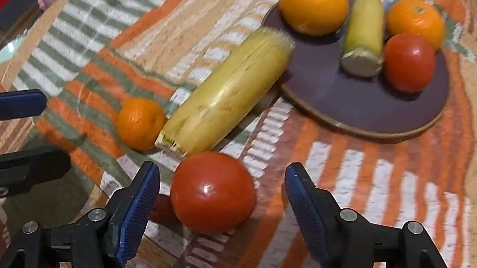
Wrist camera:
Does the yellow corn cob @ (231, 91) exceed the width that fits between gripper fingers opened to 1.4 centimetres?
Yes
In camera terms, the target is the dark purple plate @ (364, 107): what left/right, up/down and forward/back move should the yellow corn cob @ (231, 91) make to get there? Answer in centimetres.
10 centimetres to the right, 1 centimetre down, 2 centimetres forward
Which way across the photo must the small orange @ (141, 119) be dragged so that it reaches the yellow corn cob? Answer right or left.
Right
